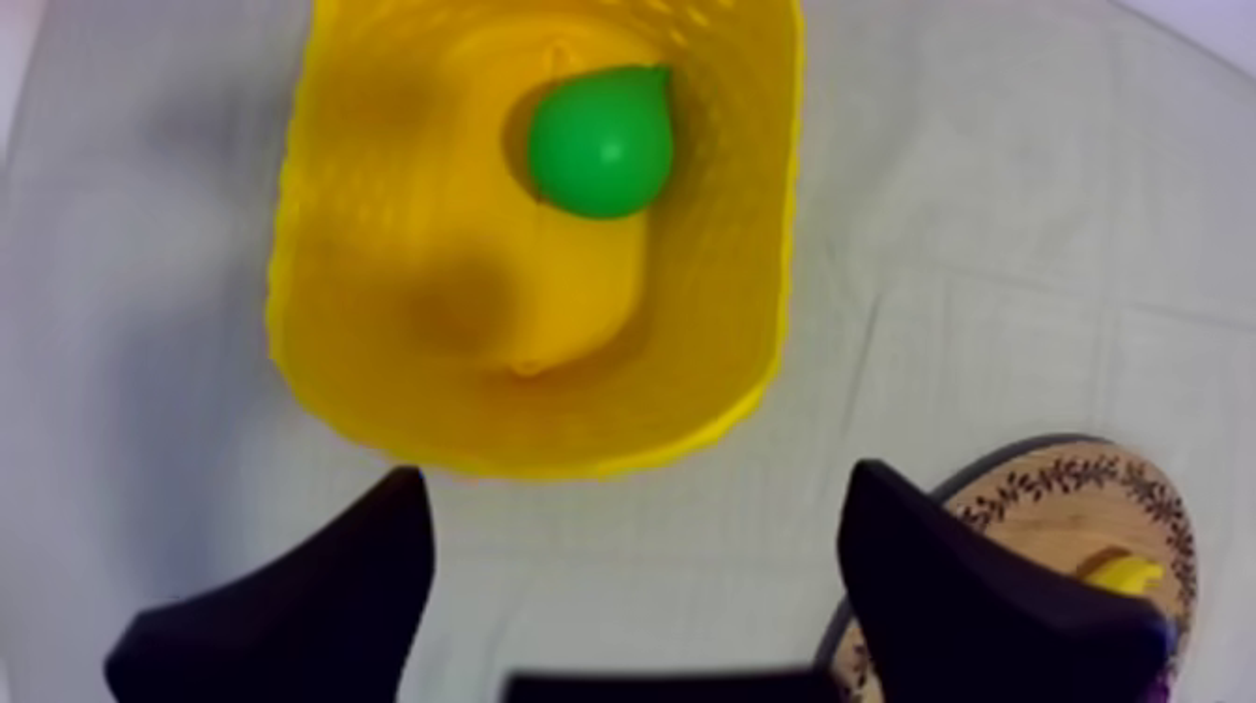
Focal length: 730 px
5 cm: is the pear wider than that?
(A) No
(B) Yes
B
What's the length of the vector from the pear at pixel (x=599, y=139) to the yellow basket at pixel (x=356, y=281)?
(A) 11.8 cm
(B) 26.4 cm
(C) 17.6 cm
(D) 39.4 cm
A
what is distance of the pear to the camera
(A) 29.1 cm
(B) 7.0 cm
(C) 14.3 cm
A
